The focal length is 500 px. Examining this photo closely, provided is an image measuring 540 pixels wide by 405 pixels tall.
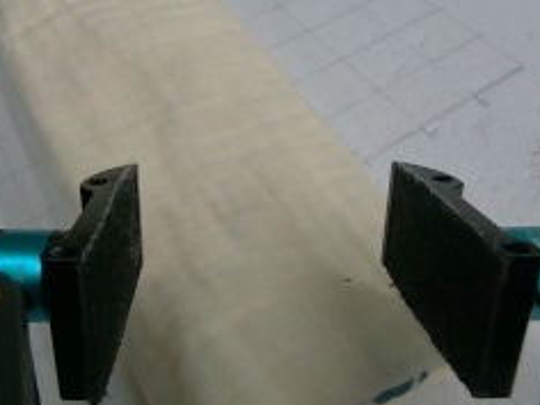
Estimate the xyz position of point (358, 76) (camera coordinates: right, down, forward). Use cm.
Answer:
(3.0, -4.4, 17.7)

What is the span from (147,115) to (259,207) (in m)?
0.049

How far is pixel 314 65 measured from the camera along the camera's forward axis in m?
0.180

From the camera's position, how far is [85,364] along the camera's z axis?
66 millimetres

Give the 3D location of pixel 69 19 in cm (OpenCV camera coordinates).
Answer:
(-7.5, -6.8, 17.6)

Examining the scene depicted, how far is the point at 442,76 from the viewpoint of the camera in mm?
177

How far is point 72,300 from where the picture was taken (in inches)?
2.53

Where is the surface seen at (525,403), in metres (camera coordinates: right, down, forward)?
(0.057, 0.045, 0.121)

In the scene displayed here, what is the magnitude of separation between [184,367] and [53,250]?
6.1 cm

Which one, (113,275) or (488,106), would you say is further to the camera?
(488,106)

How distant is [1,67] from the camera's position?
0.178m

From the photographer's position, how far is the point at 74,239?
0.069 meters

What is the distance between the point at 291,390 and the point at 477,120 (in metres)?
0.111

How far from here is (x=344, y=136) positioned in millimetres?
162

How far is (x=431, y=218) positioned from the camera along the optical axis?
0.279ft

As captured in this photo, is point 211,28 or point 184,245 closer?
point 184,245

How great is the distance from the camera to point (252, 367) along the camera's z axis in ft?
0.333

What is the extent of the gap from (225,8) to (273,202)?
9.2cm

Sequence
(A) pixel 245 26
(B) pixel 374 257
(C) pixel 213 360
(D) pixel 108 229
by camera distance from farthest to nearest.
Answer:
(A) pixel 245 26 → (B) pixel 374 257 → (C) pixel 213 360 → (D) pixel 108 229

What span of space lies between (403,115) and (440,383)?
0.084 m

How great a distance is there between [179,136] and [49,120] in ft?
0.143

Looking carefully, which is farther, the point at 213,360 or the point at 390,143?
the point at 390,143

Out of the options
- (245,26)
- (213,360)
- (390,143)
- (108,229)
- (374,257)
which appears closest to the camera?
(108,229)
